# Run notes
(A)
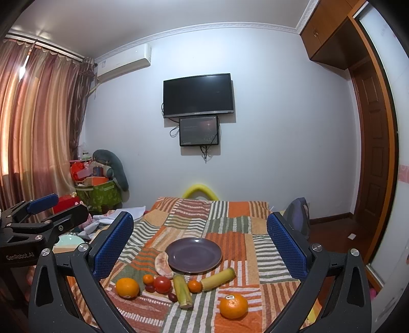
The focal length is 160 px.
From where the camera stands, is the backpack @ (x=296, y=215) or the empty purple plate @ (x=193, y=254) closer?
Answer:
The empty purple plate.
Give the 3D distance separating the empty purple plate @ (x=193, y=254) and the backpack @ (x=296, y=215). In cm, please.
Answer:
128 centimeters.
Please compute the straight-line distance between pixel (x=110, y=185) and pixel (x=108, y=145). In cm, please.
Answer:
55 centimeters.
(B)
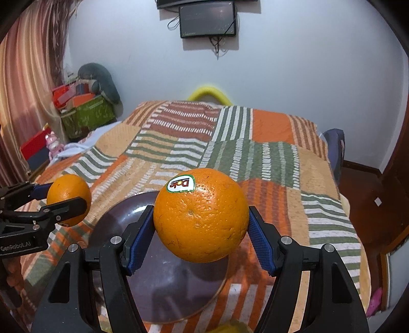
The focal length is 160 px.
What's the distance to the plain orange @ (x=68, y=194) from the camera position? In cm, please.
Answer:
12 centimeters.
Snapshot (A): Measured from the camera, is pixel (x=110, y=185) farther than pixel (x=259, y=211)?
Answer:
Yes.
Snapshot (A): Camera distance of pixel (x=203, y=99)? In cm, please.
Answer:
147 centimeters.
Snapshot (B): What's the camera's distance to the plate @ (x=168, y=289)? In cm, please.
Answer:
15 centimeters.
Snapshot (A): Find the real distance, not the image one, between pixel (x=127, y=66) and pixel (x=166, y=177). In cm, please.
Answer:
151 centimeters.
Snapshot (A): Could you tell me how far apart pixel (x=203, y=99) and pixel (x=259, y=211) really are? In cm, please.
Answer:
119 centimeters.
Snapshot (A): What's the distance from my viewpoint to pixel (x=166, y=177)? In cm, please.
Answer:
173 centimeters.
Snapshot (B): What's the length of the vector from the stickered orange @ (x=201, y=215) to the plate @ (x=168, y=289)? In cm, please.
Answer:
14 centimeters.
